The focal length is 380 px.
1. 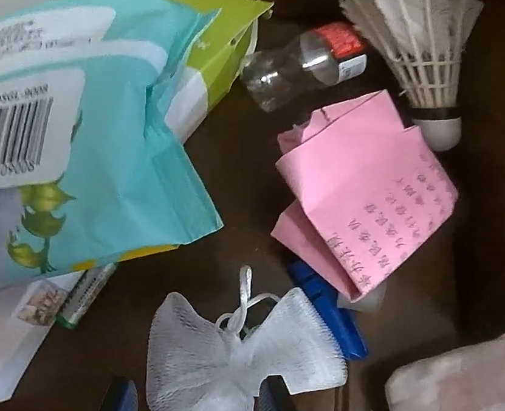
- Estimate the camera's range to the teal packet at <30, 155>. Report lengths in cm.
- 10.4 centimetres
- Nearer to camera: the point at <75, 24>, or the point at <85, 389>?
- the point at <75, 24>
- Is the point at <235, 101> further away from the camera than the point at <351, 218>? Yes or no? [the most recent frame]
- yes
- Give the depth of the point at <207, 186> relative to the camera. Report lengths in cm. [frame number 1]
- 18.3 centimetres
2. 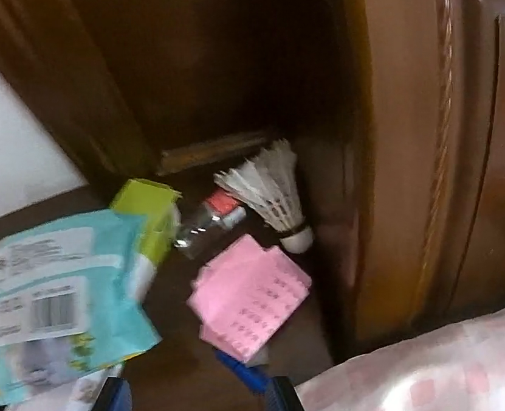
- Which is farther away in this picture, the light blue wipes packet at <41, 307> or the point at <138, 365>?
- the point at <138, 365>
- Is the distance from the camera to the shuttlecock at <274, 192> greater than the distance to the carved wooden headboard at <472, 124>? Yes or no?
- yes
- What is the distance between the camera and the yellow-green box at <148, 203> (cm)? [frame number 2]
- 30.3 centimetres
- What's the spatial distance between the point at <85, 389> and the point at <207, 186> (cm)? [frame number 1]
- 11.6 centimetres
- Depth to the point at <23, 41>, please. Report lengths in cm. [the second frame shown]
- 18.4 centimetres
